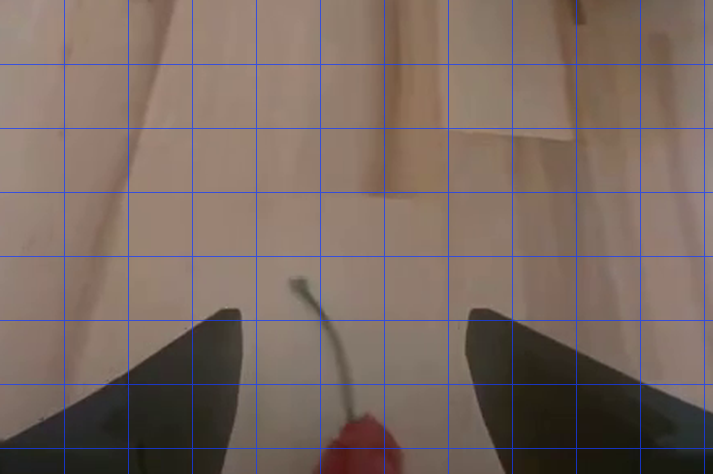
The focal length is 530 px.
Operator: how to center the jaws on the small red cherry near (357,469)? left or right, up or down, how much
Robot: Correction is 0 cm left and 3 cm down.
